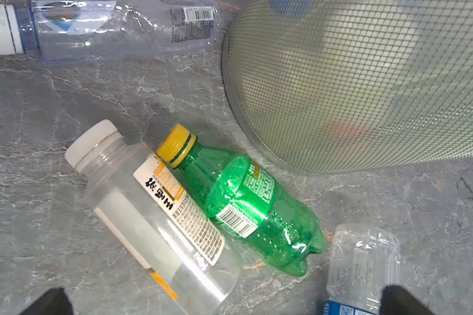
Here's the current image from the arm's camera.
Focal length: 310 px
To make the white cap at (x=1, y=23)'s bounding box enclose the green bottle at (x=239, y=194) as well, do you extend it on the right or left side?
right
After a horizontal mirror of the image, is the white cap at (x=1, y=23) found to the left or right of the green bottle at (x=239, y=194)?
right
Which has less clearance from the photo's top edge, the green bottle at (x=239, y=194) or the white cap at (x=1, y=23)?
the white cap
Sweeping a ruler's edge top-to-bottom across the picture, which object does it meet first, the green bottle at (x=239, y=194) or the white cap at (x=1, y=23)?
the white cap
